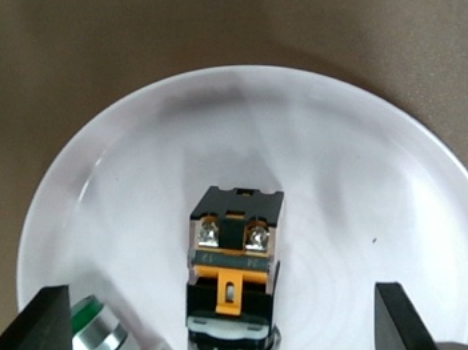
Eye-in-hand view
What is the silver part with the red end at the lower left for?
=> The silver part at the lower left has a green end, not a red one, and its purpose isn't clear from the photo.
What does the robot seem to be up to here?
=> It seems to be getting ready to pick up a small part from a white dish, or to have just put one down there.
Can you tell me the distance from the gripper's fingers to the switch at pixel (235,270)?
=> 0.008 metres.
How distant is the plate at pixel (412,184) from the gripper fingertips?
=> 0.077 metres.
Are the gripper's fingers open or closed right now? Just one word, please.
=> Open
